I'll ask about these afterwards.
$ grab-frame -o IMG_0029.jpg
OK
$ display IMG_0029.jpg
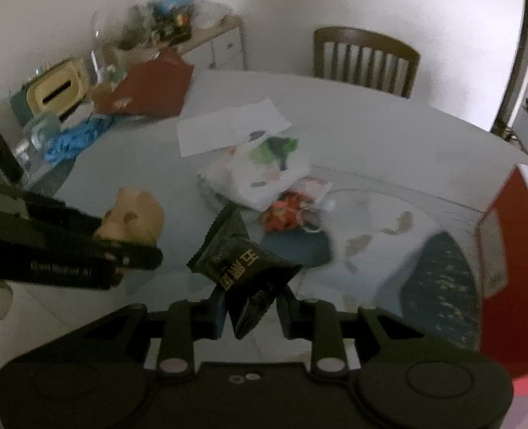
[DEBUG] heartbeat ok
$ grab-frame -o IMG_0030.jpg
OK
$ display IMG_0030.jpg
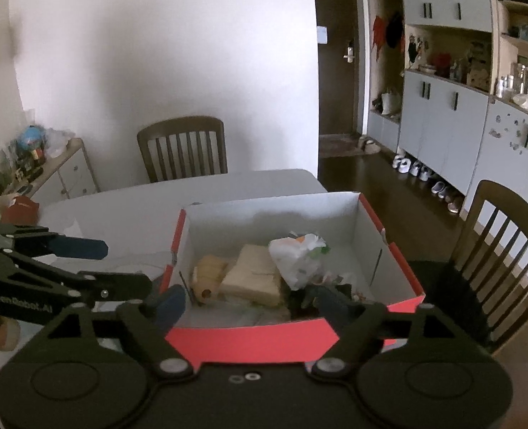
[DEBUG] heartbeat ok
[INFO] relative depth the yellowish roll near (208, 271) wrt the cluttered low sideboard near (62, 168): -595 mm
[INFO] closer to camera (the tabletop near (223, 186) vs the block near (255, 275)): The block
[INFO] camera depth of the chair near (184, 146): 1295 mm
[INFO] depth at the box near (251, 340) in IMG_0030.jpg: 235 mm
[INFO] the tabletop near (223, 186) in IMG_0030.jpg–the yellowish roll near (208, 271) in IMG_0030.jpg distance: 336 mm
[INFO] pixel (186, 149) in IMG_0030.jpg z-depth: 1303 mm
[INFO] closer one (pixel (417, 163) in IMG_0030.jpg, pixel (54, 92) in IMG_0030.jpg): Pixel (54, 92) in IMG_0030.jpg
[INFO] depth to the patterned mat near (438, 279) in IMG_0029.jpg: 223 mm
